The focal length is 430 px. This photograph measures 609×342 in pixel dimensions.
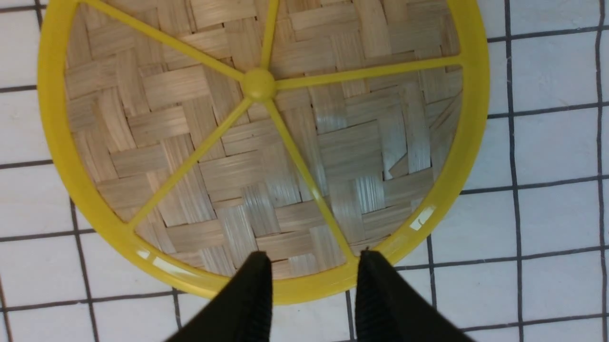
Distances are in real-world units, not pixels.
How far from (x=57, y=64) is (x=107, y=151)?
4.7 centimetres

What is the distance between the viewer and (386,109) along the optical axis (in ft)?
0.652

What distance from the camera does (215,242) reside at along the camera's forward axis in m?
0.207

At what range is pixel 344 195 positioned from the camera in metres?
0.203

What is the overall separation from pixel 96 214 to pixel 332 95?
0.128 meters

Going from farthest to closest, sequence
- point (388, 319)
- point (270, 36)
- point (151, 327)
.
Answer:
point (151, 327), point (270, 36), point (388, 319)

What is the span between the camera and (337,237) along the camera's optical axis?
0.209 meters

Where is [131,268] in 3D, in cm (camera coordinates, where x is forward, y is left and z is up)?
(23.2, 9.4, -5.0)

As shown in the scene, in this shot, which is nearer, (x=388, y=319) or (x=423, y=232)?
(x=388, y=319)

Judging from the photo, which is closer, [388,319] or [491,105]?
[388,319]

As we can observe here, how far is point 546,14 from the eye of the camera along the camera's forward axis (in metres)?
0.219

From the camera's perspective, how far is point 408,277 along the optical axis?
0.774ft

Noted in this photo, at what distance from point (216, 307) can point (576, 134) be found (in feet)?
0.719

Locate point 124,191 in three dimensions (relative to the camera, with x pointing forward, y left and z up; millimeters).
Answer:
(206, 87, -7)

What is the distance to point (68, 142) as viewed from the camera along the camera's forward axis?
20.6 centimetres

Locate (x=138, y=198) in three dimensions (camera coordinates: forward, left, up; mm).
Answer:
(206, 80, -11)

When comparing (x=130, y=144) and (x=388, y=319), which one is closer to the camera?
(x=388, y=319)

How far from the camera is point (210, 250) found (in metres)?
0.209

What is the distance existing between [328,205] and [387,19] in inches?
3.53

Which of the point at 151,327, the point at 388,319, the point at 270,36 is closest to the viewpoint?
the point at 388,319

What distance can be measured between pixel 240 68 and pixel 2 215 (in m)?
0.153

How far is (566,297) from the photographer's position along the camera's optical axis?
23.9 cm
